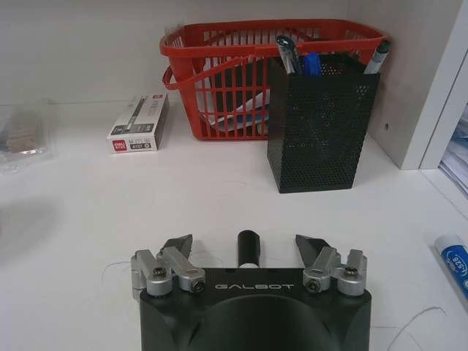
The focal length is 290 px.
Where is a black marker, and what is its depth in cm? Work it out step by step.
Position in the image: (249, 249)
Opposite edges: (238, 248), (260, 248)
Span in the image = 260 - 238 = 22 px
Physical span ≈ 1.6 cm
Depth = focal length * physical span / span in the image = 290 * 1.6 / 22 = 21.1 cm
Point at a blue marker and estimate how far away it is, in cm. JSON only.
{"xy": [453, 255], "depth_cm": 19.4}
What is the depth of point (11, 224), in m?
0.26
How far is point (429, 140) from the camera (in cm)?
28.0
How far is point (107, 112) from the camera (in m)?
0.46
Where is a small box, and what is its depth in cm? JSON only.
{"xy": [140, 123], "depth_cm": 36.7}
